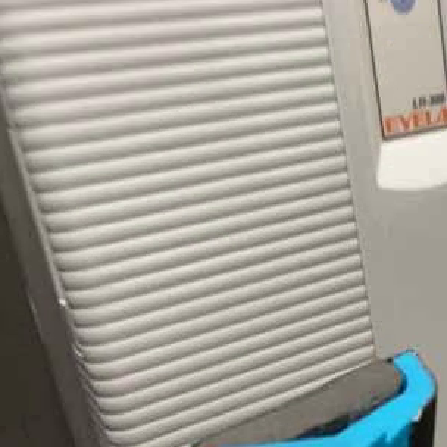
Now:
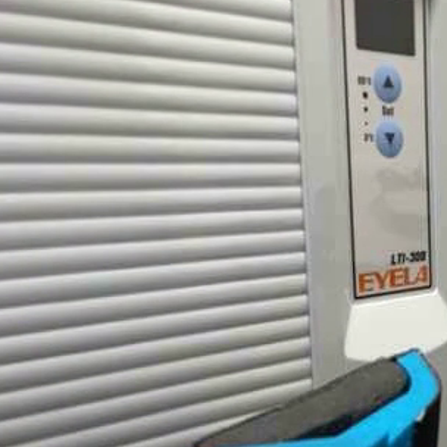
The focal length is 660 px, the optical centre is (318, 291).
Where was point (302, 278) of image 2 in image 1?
[336, 125]
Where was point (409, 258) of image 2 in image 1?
[429, 101]
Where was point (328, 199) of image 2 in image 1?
[352, 55]
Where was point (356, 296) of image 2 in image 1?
[384, 137]
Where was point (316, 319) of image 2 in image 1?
[352, 161]
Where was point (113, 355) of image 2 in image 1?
[195, 191]
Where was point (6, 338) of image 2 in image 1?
[118, 181]
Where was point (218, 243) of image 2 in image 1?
[264, 99]
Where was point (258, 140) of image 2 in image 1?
[287, 11]
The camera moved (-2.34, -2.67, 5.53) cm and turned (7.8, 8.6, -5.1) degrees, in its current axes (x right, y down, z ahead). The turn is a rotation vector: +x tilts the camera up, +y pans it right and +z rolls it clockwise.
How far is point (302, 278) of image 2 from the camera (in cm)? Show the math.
Match in image 1: (336, 125)
Lens distortion: small
Corrected for the turn = (336, 125) rotated by (-7.8, -8.6, 5.1) degrees = (248, 215)
Shift in y = 215 − 278 = -63 px
Pixels from centre = 215 − 291 = -76 px
Depth = (focal length × move down − pixels from centre × move ahead) ÷ shift = (660 × (-2.67) − (-76) × 5.53) ÷ (-63) = (-1762.2 − (-420.28)) ÷ (-63) = -1341.92 ÷ (-63) = 21.3 cm
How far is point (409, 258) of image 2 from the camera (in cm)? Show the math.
Match in image 1: (429, 101)
Lens distortion: small
Corrected for the turn = (429, 101) rotated by (-7.8, -8.6, 5.1) degrees = (339, 203)
Shift in x = 339 − 409 = -70 px
Pixels from centre = 339 − 318 = 21 px
Depth = (focal length × move right − pixels from centre × move ahead) ÷ shift = (660 × (-2.34) − 21 × 5.53) ÷ (-70) = (-1544.4 − 116.13) ÷ (-70) = -1660.53 ÷ (-70) = 23.7 cm
